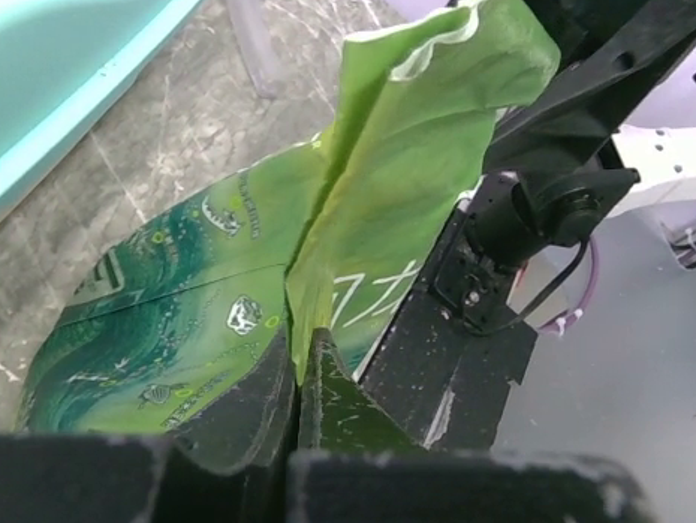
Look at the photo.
Of the surface at x=692, y=159 and the surface at x=493, y=255, the camera is closer to the surface at x=692, y=159.
In camera coordinates, the surface at x=692, y=271 has a depth of 75.7 cm.
As far as I can tell, the surface at x=56, y=99 is 29.0 cm from the camera.
The surface at x=644, y=343 has a depth from the camera of 62.2 cm.
The surface at x=56, y=99 and the surface at x=493, y=255 sit about 38.1 cm from each other.
The distance between the lens and the surface at x=398, y=252 is 18.9 cm.
